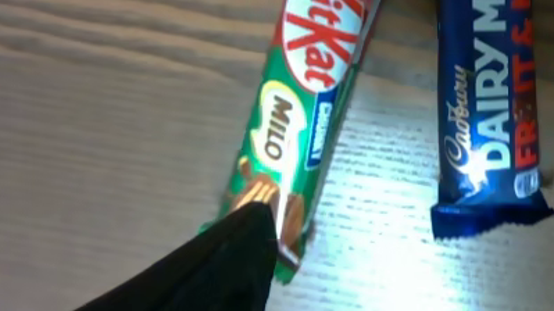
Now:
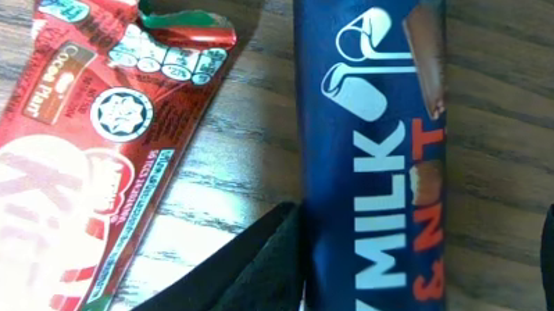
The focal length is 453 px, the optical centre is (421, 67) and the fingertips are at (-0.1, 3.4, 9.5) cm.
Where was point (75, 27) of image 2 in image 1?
out of view
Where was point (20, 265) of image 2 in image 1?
[323, 31]
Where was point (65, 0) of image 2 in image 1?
out of view
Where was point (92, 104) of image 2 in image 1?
out of view
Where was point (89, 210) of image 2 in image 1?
out of view
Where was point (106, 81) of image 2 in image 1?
out of view
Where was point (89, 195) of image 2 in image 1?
out of view
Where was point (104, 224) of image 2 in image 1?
[362, 7]
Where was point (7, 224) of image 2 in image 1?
[313, 5]
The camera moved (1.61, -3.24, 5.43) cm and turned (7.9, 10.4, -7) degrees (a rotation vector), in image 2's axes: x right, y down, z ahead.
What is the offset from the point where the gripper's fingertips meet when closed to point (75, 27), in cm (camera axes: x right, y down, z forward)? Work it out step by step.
In image 1: out of view, so can't triangulate
Depth by eye ≈ 8.0 cm
Right of the camera = (x - centre x) × depth / focal length = (75 - 421) × 8.0 / 453 = -6.1 cm
Down from the camera = (y - centre y) × depth / focal length = (27 - 67) × 8.0 / 453 = -0.7 cm
From the fingertips = (right, down, depth) - fingertips = (-6.1, -0.7, 8.0) - (-0.1, 3.4, 9.5) = (-6.0, -4.1, -1.5) cm
If I closed now, would that point be between the fingertips? no
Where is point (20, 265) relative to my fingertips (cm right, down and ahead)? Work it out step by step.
In image 1: (323, 31)
Lens distortion: small
With the camera's turn undone = (323, 31) rotated by (-7.9, -10.4, 7) degrees = (235, 76)
Parallax in x = 235 - 20 = 215 px
Pixels from centre = 235 - 421 = -186 px
Depth = (focal length × move right - pixels from centre × move ahead) / parallax = (453 × 1.61 - (-186) × 5.43) / 215 = (729.33 - (-1009.98)) / 215 = 1739.31 / 215 = 8.1 cm
Right of the camera ≈ -7.3 cm
Down from the camera ≈ 3.6 cm
From the fingertips = (right, down, depth) - fingertips = (-7.3, 3.6, 8.1) - (-0.1, 3.4, 9.5) = (-7.2, 0.2, -1.4) cm
If I closed now, would that point be between the fingertips? no
